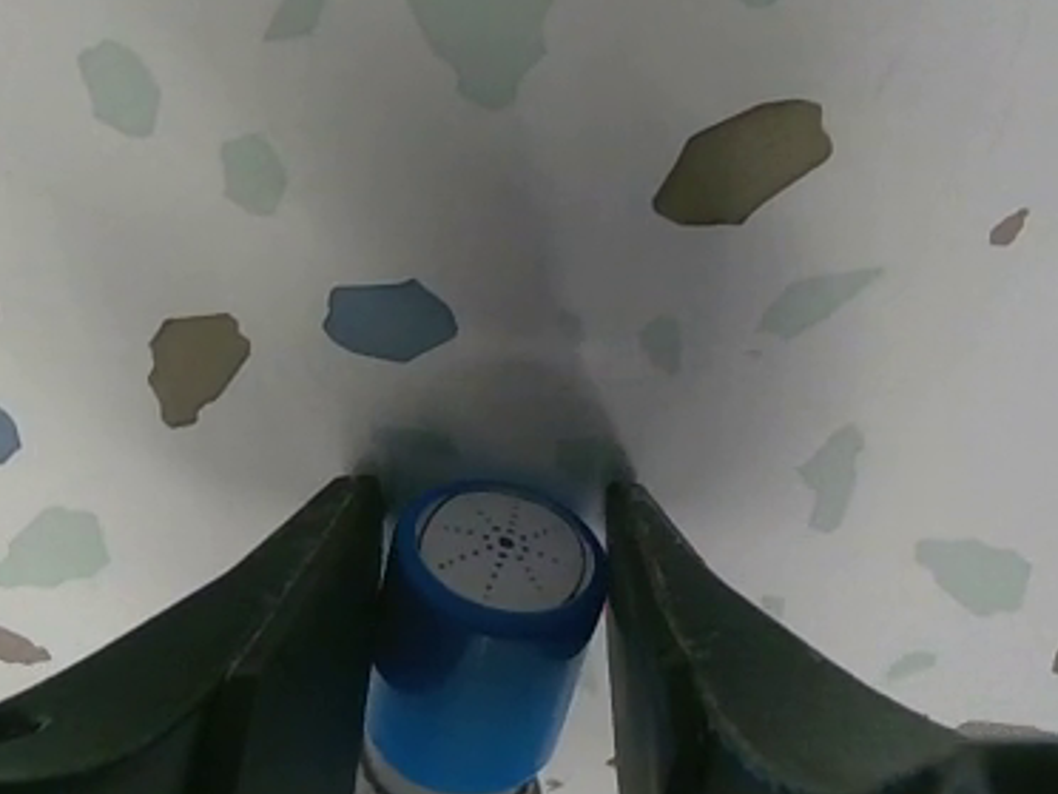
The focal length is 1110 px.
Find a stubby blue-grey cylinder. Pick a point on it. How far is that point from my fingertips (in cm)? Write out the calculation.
Where the fingertips would meet: at (491, 500), depth ≈ 14.8 cm
Stubby blue-grey cylinder: at (499, 576), depth ≈ 12.9 cm
Forward = object depth - fingertip depth = 12.9 - 14.8 = -1.9 cm
Right of the fingertips ≈ 0.2 cm
Down from the fingertips ≈ 0.6 cm
Straight-line distance = sqrt(forward^2 + right^2 + down^2) = sqrt((-1.9)^2 + 0.2^2 + 0.6^2) = 2.0 cm
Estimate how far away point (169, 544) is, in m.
0.156
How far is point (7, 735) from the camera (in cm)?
6.7
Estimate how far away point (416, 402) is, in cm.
14.1
